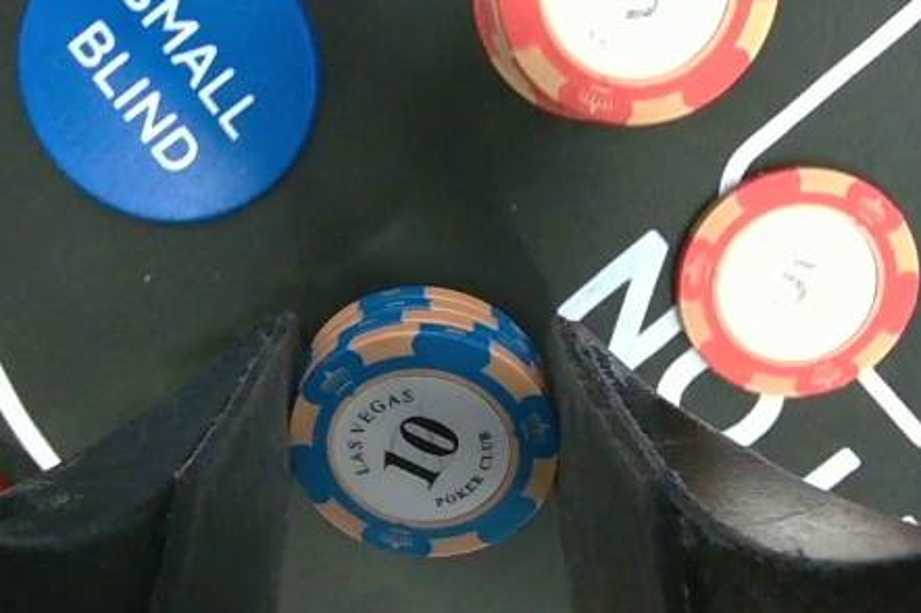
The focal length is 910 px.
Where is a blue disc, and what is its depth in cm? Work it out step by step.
Pixel: (167, 55)
Endpoints: (19, 69), (317, 69)
Span in pixels = 317 − 19 = 298 px
True span ≈ 4.8 cm
Depth = focal length × true span ÷ span in pixels = 910 × 4.8 ÷ 298 = 14.7 cm
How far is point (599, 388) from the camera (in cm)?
11.3
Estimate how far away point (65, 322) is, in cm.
16.0
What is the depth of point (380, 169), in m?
0.152
